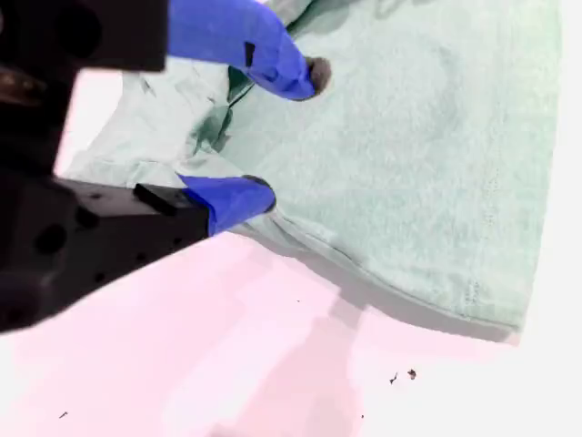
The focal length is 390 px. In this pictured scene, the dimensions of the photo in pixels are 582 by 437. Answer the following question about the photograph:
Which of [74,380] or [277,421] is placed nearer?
[277,421]

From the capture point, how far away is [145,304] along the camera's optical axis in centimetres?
21.5

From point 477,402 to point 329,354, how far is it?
53 millimetres

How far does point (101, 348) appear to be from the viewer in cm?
21.5

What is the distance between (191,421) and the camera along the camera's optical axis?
0.167 meters

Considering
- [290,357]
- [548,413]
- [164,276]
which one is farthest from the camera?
[164,276]

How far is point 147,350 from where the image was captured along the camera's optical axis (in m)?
0.198

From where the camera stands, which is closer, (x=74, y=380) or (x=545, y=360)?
(x=545, y=360)

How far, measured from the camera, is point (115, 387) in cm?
19.6

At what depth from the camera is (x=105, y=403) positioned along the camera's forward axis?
19.4cm

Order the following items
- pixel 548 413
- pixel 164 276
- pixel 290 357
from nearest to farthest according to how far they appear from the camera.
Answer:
1. pixel 548 413
2. pixel 290 357
3. pixel 164 276

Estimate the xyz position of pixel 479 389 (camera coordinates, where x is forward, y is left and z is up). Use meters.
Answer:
(0.125, -0.052, -0.061)

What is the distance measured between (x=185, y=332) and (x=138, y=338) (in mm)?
31

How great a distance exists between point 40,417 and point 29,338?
0.193 feet

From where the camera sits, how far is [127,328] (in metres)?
0.213

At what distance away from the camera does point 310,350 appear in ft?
0.514

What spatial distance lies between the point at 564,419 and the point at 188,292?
163 mm

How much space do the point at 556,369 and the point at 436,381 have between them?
3.5 centimetres

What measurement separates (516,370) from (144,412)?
157 millimetres

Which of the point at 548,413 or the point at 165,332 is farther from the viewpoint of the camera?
the point at 165,332

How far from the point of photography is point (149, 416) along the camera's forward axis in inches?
7.02

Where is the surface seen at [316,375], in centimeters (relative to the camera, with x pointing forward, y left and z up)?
(15.1, -0.2, -6.9)

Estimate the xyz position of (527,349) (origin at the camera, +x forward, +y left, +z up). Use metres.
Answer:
(0.124, -0.067, -0.047)
